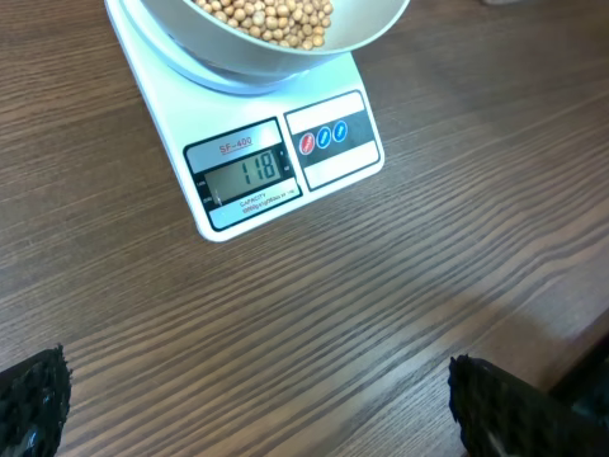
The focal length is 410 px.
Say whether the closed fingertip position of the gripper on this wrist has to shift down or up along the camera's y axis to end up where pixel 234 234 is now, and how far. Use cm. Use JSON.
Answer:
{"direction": "up", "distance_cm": 3.0}

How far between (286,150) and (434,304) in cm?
17.7

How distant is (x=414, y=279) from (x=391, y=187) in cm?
7.6

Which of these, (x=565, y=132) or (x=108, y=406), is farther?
(x=565, y=132)

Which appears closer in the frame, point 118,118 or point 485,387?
point 485,387

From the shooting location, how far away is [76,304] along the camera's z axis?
0.733ft

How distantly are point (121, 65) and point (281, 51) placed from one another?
12.5cm

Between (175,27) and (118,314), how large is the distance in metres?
0.160

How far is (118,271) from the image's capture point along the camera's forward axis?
9.27 inches

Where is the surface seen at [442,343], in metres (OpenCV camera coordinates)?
(0.110, 0.093, 0.342)

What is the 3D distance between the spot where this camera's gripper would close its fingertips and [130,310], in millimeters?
171

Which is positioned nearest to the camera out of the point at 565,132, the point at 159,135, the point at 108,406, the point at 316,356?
the point at 108,406

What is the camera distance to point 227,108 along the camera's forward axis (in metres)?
0.252

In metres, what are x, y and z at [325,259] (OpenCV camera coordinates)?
(0.014, 0.022, 0.300)

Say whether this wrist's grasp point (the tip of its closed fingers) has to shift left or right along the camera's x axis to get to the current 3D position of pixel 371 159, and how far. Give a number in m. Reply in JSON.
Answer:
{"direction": "right", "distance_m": 0.057}

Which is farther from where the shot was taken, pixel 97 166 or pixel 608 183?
pixel 608 183

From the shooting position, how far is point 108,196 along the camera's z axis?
0.237m

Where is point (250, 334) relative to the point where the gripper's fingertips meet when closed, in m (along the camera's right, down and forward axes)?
(-0.027, 0.036, 0.174)

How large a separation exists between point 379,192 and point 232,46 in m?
0.178

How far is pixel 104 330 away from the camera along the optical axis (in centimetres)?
22.9

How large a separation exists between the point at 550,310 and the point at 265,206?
1.002 feet

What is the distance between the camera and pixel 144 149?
0.249 metres

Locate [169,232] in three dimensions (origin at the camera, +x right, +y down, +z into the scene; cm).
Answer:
(-8.5, 0.3, 25.1)

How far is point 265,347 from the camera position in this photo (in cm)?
27.3

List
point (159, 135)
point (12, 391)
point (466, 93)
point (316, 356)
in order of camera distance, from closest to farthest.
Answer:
point (12, 391) → point (159, 135) → point (316, 356) → point (466, 93)

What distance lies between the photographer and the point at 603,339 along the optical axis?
0.438 m

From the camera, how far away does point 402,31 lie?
1.168ft
